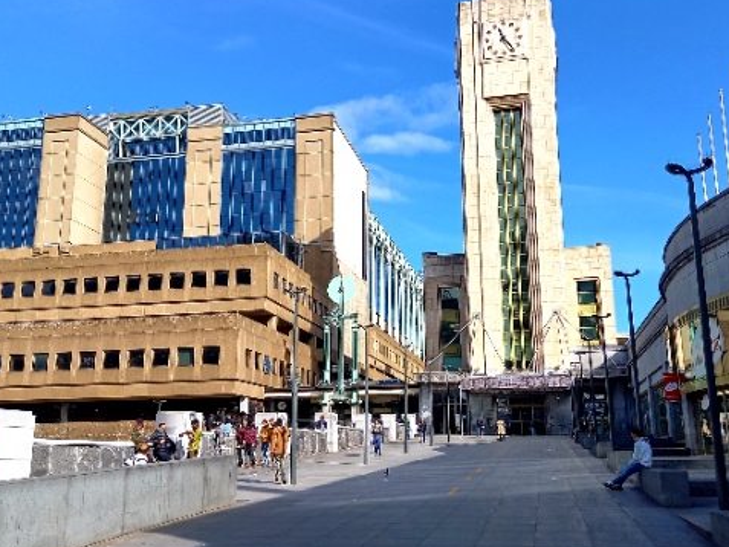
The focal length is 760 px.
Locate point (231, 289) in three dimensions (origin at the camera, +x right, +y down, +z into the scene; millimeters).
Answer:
(-12239, 1479, 70195)

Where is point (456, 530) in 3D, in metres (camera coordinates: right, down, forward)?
(1.52, 4.27, 12.60)

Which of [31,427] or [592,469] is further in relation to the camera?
[592,469]

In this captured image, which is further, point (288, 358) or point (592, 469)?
point (288, 358)

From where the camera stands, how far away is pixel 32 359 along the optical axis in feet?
216

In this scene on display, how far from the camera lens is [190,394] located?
62178mm

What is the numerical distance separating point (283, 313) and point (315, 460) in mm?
39733

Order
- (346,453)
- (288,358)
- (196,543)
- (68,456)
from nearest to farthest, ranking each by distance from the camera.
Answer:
(196,543) < (68,456) < (346,453) < (288,358)

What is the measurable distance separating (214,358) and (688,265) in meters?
38.2

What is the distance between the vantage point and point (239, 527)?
13.6 meters

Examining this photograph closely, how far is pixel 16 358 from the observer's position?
6641cm

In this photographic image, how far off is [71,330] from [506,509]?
189 ft

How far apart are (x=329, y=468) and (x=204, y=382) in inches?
1341

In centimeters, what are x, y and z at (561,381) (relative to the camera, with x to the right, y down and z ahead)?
(2022, 1105, 7773)

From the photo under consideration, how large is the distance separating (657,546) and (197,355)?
54631mm

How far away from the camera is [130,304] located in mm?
71845

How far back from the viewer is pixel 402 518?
1427 centimetres

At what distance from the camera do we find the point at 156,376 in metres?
63.6

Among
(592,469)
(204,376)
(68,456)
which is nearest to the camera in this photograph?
(68,456)

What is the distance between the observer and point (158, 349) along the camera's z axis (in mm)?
63967

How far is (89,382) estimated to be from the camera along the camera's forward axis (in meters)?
64.7

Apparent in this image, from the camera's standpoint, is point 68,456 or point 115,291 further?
point 115,291

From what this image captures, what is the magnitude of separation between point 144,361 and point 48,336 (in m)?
9.36
